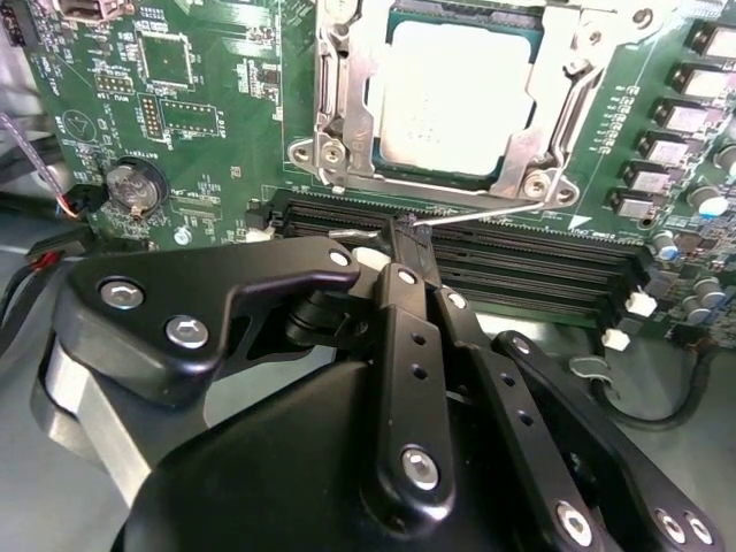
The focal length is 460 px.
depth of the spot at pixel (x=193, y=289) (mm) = 82
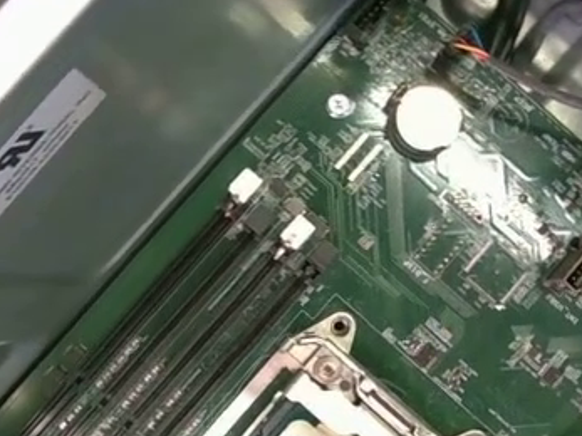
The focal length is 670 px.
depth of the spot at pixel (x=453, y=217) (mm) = 211
